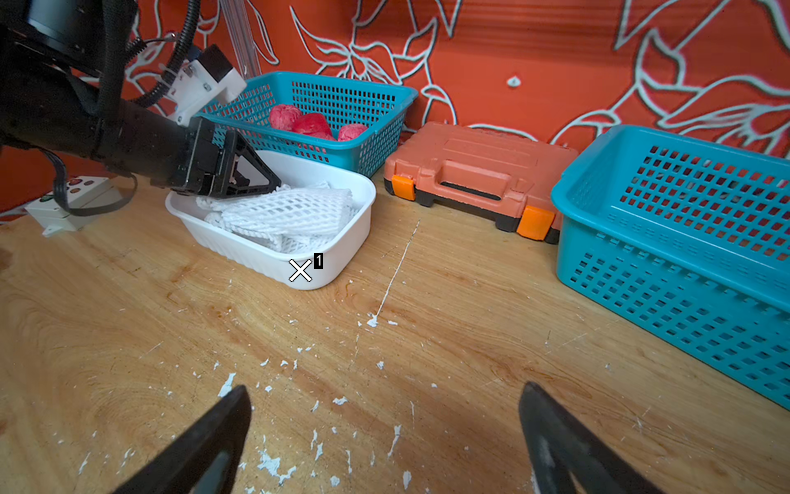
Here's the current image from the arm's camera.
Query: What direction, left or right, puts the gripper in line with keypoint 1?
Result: Left.
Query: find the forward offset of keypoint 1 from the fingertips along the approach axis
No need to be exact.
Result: 7 in.
